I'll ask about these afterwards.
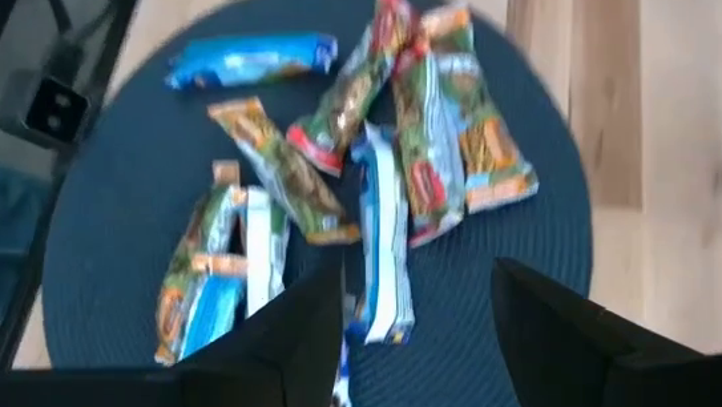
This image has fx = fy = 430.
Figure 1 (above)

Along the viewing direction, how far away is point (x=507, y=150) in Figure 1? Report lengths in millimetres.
256 millimetres

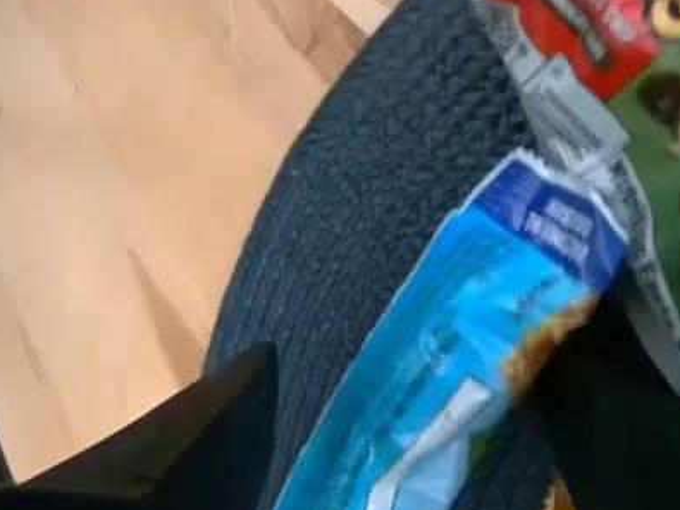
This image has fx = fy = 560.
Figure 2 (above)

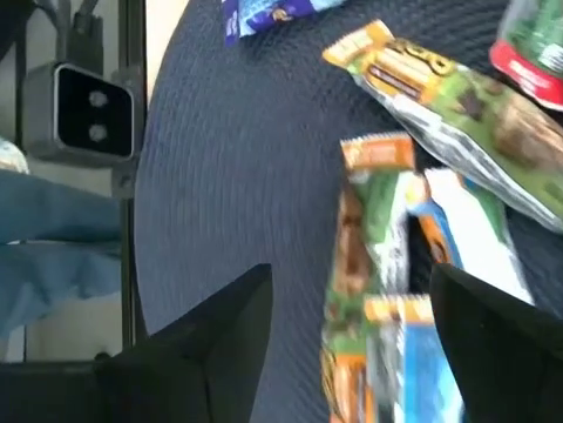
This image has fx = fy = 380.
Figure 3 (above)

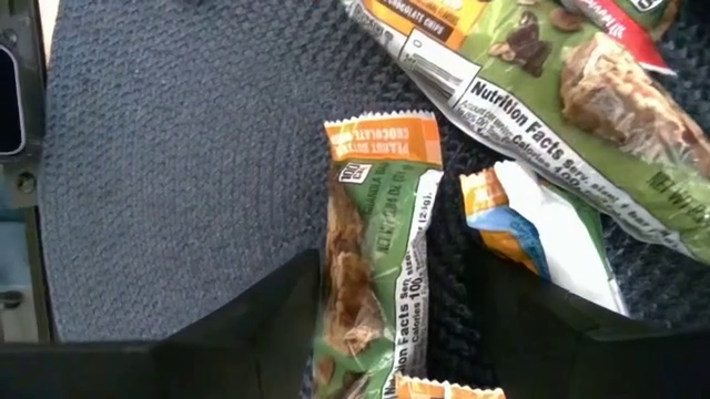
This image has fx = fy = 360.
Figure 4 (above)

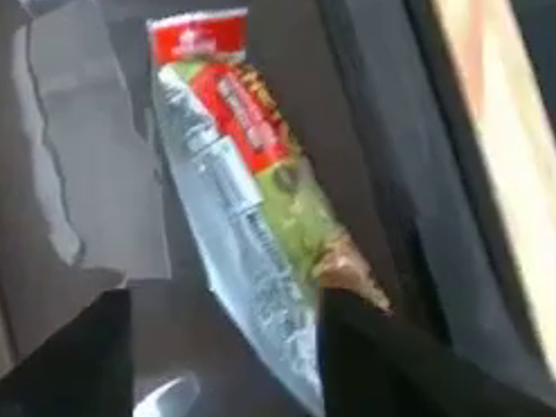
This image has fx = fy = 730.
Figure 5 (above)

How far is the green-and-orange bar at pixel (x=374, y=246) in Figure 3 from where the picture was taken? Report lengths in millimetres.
143 millimetres

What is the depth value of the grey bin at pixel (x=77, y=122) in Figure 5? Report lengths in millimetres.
221 millimetres

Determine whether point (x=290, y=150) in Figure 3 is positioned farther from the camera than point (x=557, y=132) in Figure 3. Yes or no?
yes

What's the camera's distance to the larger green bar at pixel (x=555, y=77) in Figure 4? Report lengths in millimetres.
78 millimetres

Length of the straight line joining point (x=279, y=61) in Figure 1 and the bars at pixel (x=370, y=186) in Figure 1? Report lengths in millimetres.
118 millimetres

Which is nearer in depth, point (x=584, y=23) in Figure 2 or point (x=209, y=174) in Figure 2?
point (x=584, y=23) in Figure 2

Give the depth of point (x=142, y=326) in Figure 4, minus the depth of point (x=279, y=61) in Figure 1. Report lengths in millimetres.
-169 millimetres

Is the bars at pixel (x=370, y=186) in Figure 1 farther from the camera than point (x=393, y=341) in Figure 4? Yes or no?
yes

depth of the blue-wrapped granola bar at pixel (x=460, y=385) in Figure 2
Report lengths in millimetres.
91 millimetres

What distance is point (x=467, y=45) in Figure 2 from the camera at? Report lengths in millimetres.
121 millimetres

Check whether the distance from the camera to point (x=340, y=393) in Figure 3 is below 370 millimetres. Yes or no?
yes

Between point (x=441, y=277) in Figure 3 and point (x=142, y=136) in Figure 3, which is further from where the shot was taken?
point (x=142, y=136) in Figure 3

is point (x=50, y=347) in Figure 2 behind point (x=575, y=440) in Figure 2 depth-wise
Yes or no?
yes

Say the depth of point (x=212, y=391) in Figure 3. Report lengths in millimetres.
62 millimetres

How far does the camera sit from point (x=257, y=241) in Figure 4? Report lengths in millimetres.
120 millimetres

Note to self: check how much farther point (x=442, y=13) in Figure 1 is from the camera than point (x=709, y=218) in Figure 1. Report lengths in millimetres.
50 millimetres

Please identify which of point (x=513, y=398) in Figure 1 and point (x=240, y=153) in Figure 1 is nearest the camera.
point (x=513, y=398) in Figure 1

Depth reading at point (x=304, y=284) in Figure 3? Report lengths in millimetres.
179 millimetres

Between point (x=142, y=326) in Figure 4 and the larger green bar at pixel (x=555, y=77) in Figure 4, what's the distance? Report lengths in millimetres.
155 millimetres

